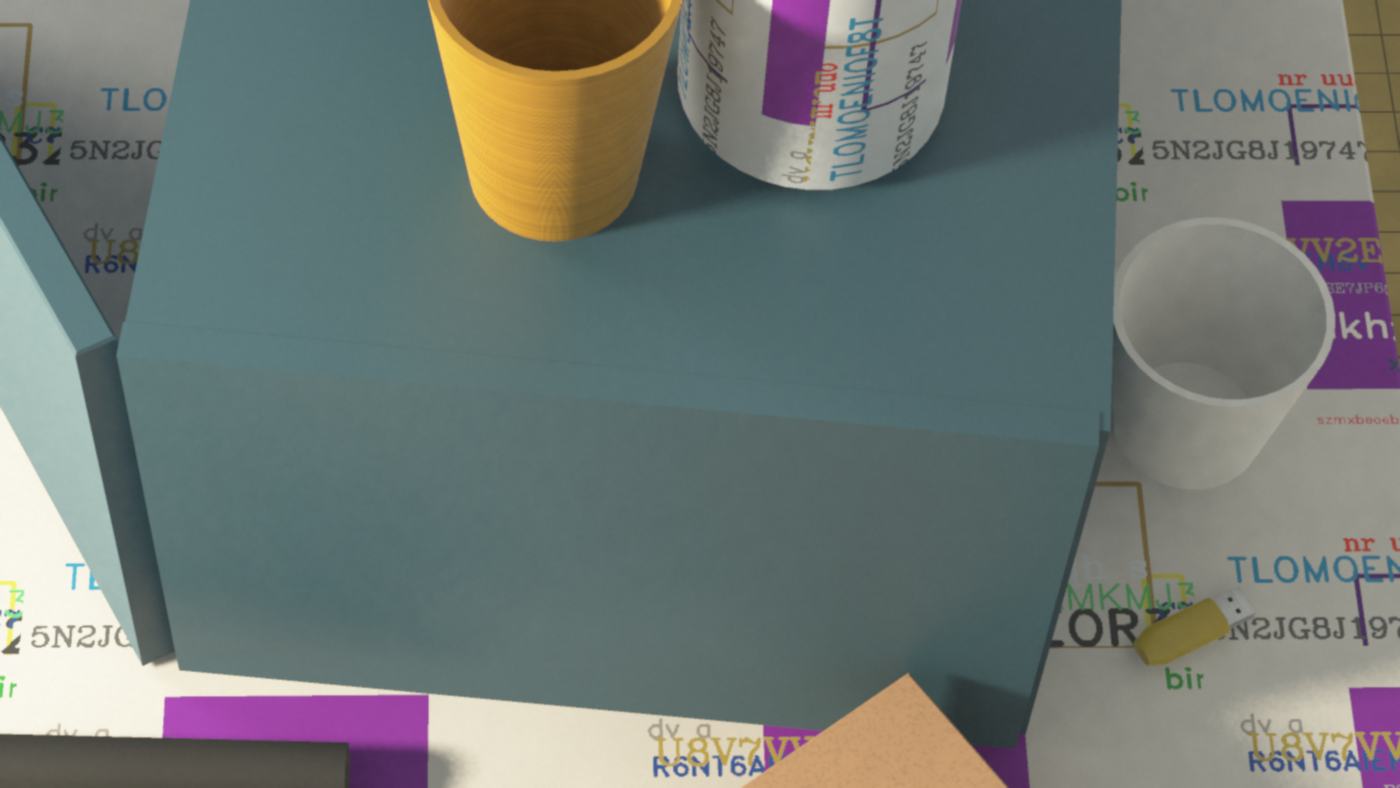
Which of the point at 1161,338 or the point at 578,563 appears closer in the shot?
the point at 578,563

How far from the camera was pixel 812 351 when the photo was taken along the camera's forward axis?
106.2 cm

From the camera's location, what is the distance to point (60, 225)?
1.329 meters

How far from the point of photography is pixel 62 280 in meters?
1.064

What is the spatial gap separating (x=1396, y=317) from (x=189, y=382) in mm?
1161

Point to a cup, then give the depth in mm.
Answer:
[1212,342], 1302 mm

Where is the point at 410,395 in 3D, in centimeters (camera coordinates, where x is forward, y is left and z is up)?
(105.6, 8.8, 0.0)

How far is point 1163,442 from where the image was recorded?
1.257m

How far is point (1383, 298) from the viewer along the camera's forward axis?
1336mm

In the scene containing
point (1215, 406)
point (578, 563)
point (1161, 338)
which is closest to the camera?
point (578, 563)

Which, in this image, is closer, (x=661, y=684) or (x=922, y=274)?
(x=922, y=274)

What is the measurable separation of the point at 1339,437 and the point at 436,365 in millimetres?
407

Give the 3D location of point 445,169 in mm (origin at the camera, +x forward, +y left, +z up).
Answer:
(1091, 80, 71)

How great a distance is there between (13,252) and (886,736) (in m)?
0.330

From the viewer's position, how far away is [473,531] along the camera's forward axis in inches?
44.36

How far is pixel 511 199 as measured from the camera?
1.060m

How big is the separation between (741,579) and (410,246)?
16.2 cm

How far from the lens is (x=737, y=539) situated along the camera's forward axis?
111.6 centimetres
